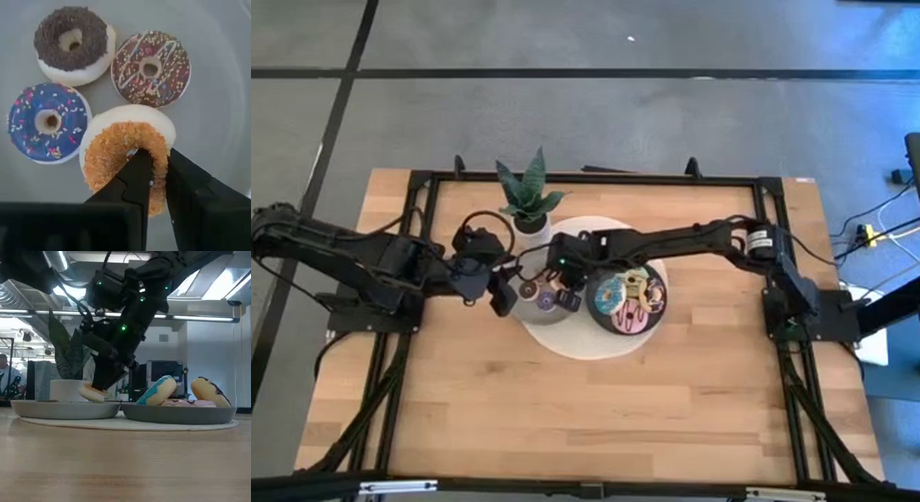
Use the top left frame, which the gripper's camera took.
Input: Please determine how far apart the orange donut at <123, 151> and the point at <167, 24> are.
Output: 10.7 centimeters
Input: is the point at <30, 82> behind the orange donut at <123, 151> depth-wise
Output: yes
Input: What depth does the camera see the point at <222, 52> at?
Output: 14.9 centimeters
Input: Report the point-to-point distance between the point at <222, 52> and the point at <192, 28>.
Output: 2.6 centimeters
Input: Tell me how far into the scene the point at <167, 24> sits, measured from the camera.
Output: 15.6 centimeters
Input: distance camera the point at <232, 111>
Output: 14.3 centimeters
Input: Does the gap between the lens and the point at <28, 114> exceed 19 centimeters?
Output: no
